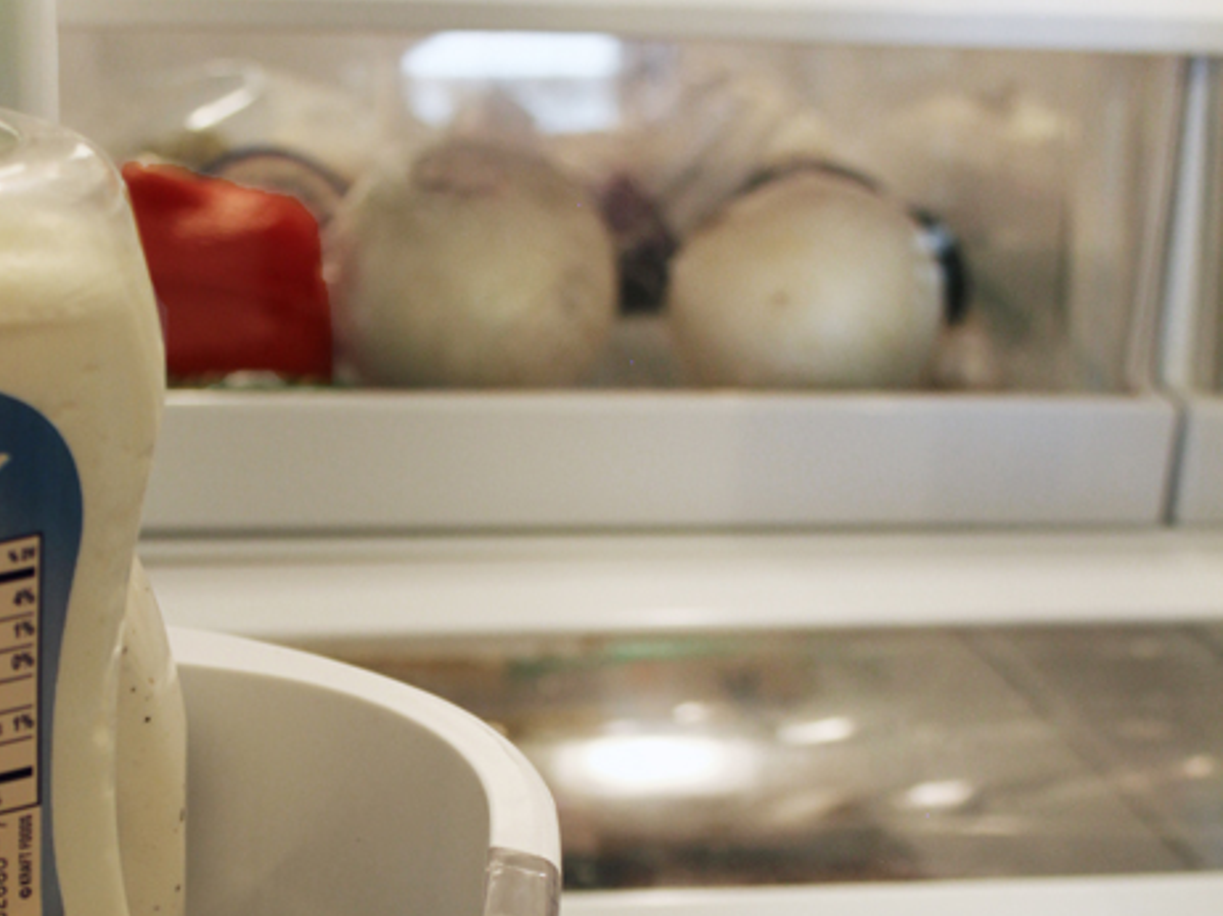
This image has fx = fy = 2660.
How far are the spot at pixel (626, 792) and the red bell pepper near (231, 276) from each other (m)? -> roughly 0.220 meters
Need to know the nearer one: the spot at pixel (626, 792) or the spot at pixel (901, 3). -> the spot at pixel (626, 792)
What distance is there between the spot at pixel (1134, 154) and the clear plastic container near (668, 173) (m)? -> roughly 0.150 meters
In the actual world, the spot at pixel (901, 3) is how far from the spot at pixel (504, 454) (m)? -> roughly 0.180 meters
